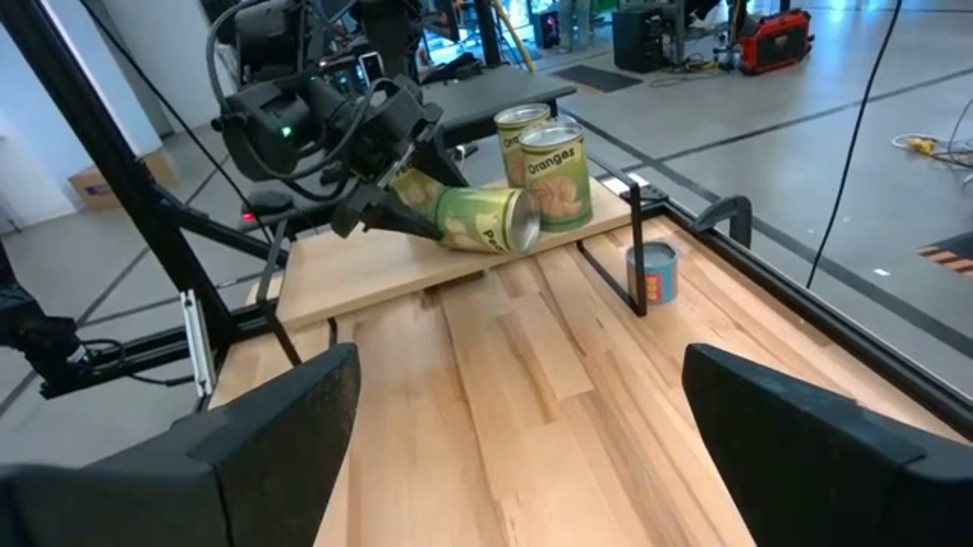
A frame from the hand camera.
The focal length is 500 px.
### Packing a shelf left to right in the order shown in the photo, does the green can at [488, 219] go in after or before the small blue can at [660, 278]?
before

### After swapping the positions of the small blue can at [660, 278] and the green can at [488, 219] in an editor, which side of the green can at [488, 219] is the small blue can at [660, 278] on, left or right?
left

